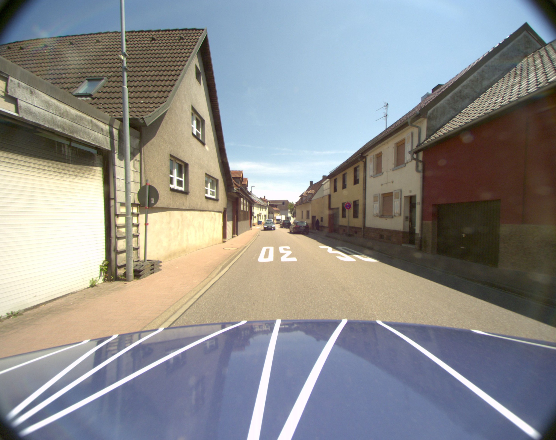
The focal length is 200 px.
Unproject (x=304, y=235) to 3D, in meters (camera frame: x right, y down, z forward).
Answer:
(2.74, 1.38, 20.95)

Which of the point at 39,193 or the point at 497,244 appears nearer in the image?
the point at 39,193

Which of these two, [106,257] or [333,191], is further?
[333,191]

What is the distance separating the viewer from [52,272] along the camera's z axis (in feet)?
11.7

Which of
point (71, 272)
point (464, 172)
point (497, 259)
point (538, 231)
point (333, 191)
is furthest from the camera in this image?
point (333, 191)

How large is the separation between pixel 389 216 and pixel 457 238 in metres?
4.35

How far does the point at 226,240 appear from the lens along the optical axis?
13717 millimetres

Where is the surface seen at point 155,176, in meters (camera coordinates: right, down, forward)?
(-3.78, -1.40, 5.98)

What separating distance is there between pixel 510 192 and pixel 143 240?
10.7 metres

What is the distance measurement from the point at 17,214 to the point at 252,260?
6171mm

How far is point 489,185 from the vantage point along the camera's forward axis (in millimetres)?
6199

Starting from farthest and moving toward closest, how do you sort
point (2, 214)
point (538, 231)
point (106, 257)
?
point (538, 231) > point (106, 257) > point (2, 214)

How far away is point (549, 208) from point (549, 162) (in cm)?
115

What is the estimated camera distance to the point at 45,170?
11.6ft

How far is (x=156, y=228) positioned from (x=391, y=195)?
11976mm

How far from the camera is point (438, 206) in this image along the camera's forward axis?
8.09 metres

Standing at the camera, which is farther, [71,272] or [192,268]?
[192,268]

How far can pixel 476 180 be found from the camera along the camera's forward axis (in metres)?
6.56

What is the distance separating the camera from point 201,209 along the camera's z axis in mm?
9173

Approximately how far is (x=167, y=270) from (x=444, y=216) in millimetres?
10709

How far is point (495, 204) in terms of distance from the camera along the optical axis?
6018 millimetres

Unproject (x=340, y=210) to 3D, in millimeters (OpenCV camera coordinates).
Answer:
(6099, -1162, 19256)

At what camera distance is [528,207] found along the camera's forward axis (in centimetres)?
530
